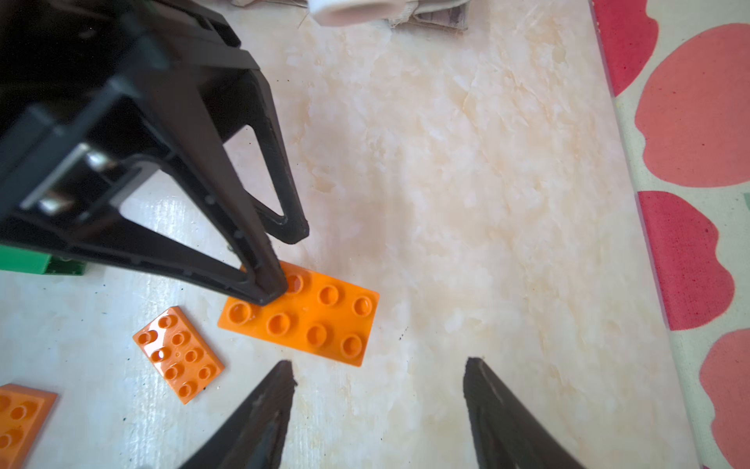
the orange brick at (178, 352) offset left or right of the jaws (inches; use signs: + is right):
-6
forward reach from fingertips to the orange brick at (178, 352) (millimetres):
80
